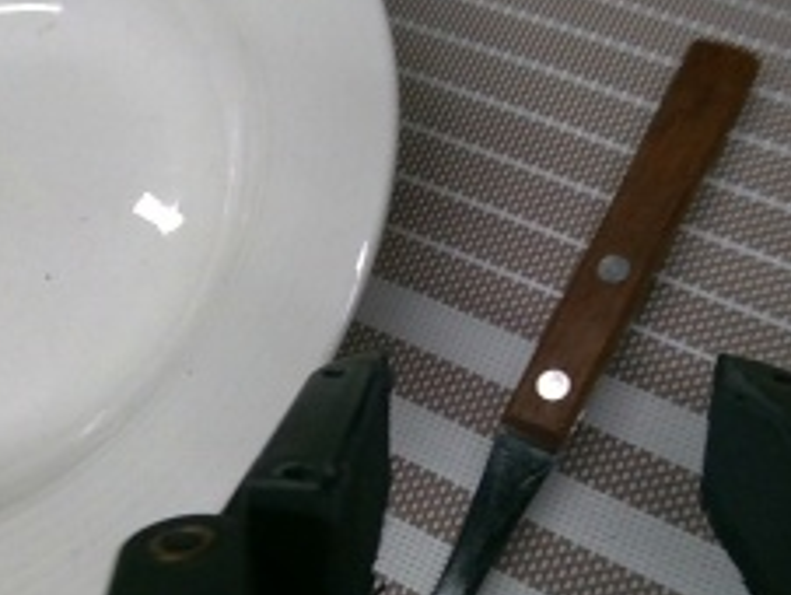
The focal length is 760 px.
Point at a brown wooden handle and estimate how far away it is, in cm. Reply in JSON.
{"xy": [705, 96], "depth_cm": 16.5}
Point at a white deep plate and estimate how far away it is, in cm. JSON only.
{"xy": [64, 120], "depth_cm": 18.7}
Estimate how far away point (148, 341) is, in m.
0.165
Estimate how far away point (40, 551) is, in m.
0.132
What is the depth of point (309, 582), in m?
0.073
